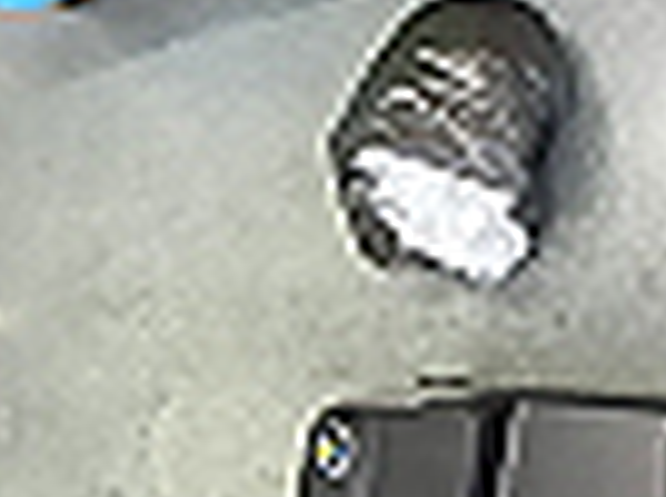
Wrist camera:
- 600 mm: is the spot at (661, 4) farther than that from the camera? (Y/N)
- Y
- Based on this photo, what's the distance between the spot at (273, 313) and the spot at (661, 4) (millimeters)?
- 742 mm
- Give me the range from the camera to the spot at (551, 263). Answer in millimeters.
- 1105 mm
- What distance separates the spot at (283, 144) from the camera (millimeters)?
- 1490 mm
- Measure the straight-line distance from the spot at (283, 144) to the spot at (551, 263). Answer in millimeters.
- 553 mm
